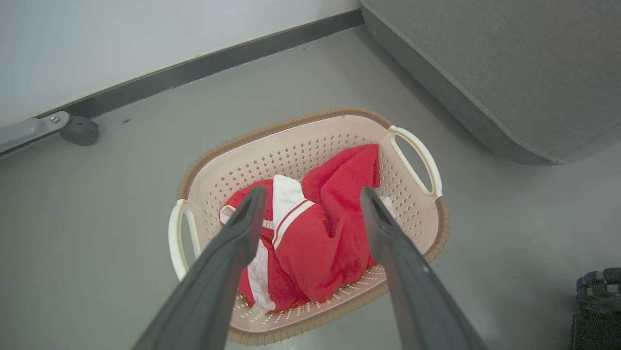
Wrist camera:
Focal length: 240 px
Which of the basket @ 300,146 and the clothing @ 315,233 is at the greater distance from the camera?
The basket.
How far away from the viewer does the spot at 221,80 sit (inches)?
21.4 inches.
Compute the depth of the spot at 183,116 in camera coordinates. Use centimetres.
49.6 centimetres.
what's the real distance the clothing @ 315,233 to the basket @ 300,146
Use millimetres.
139 millimetres.
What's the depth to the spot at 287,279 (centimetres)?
32.0 centimetres.
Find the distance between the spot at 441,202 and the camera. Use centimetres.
27.2 centimetres.
